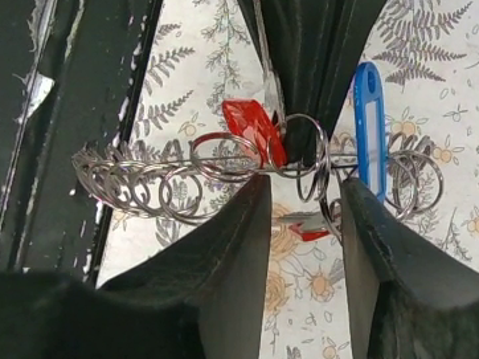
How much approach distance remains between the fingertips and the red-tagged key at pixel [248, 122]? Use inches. 0.8 in from the fingertips.
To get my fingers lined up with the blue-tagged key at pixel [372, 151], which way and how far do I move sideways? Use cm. Should be 1.9 cm to the right.
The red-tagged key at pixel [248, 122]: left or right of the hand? Looks like left.
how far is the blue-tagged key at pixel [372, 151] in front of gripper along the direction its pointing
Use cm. Estimated 0.8 cm.
